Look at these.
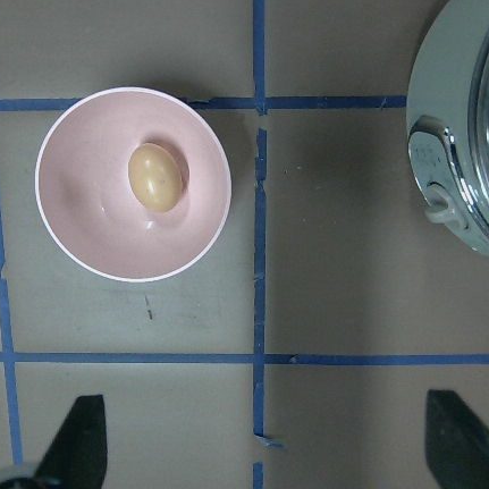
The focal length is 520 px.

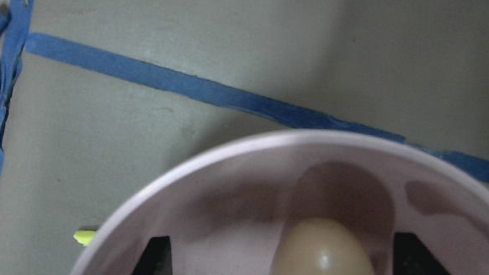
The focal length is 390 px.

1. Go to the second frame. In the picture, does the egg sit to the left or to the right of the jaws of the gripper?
right
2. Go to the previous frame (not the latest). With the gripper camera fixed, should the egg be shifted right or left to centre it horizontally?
right
